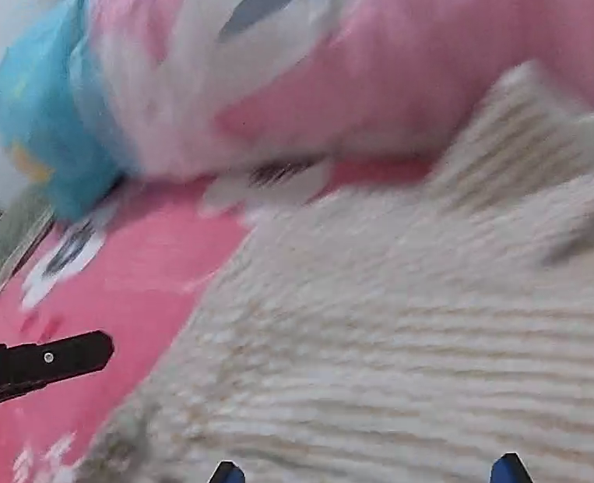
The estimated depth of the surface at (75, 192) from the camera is 0.787 m.
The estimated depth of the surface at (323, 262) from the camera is 0.328 m.
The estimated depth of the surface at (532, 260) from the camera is 0.245 m.
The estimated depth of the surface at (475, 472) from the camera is 0.171 m.
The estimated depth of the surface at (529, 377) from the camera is 0.191 m.
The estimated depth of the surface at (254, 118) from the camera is 0.413 m.
